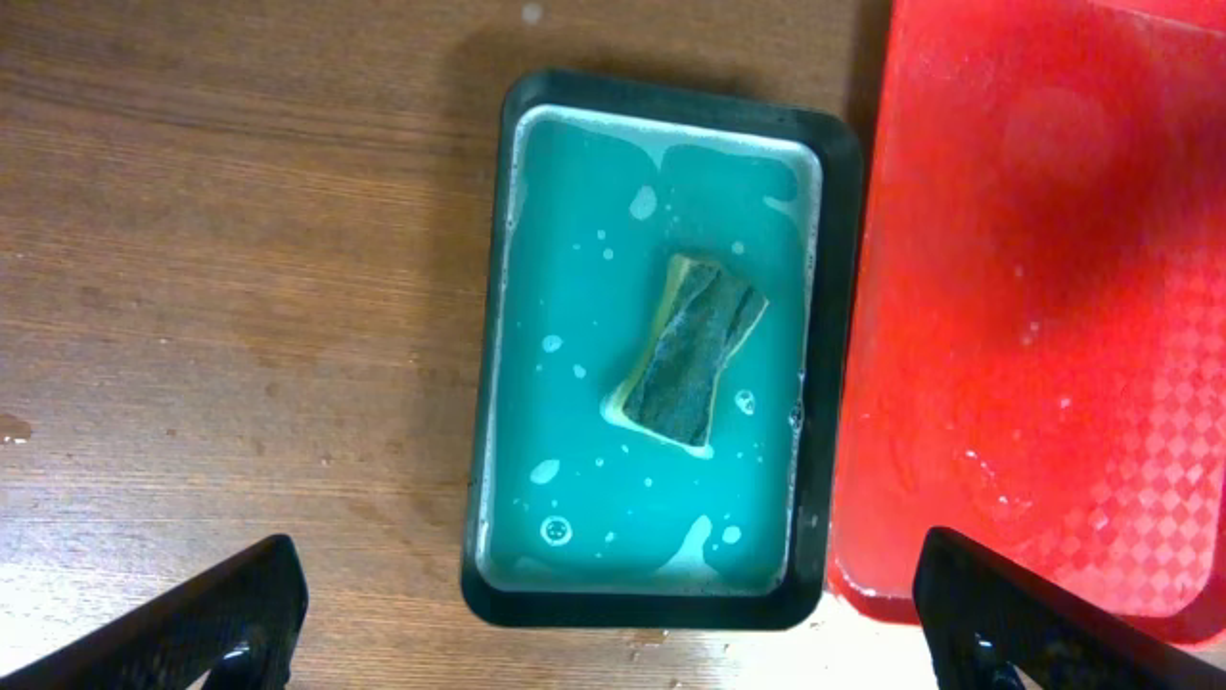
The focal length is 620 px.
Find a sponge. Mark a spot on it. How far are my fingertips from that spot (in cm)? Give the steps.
Where the fingertips would meet: at (610, 567), depth ≈ 9.5 cm
Sponge: at (709, 313), depth ≈ 33.3 cm
Forward = object depth − fingertip depth = 33.3 − 9.5 = 23.8 cm
Right of the fingertips ≈ 5.1 cm
Down from the fingertips ≈ -5.2 cm
Straight-line distance = √(forward² + right² + down²) = √(23.8² + 5.1² + (-5.2)²) = 24.9 cm
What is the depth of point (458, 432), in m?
0.329
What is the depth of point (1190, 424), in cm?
40.7
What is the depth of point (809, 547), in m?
0.343
